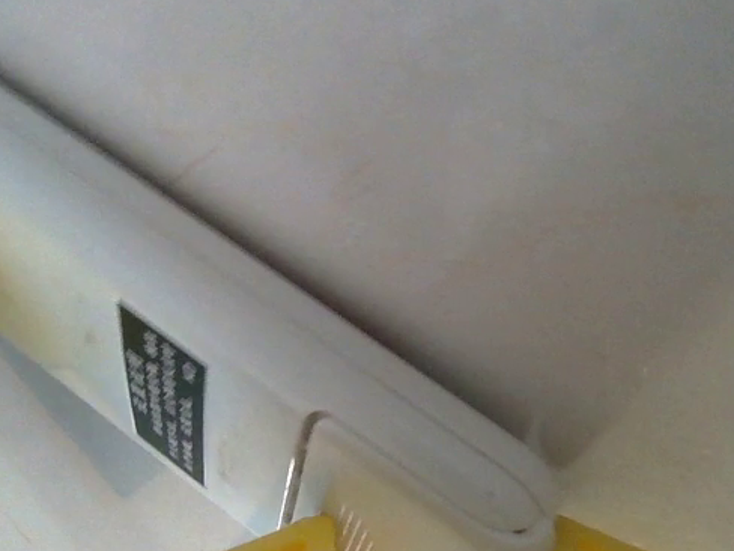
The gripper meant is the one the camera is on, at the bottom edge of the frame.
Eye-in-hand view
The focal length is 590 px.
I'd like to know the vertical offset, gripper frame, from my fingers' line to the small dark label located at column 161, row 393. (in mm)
22 mm up relative to the gripper axis.
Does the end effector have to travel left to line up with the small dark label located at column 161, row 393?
Yes.
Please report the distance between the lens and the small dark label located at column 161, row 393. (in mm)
It's about 94 mm away.
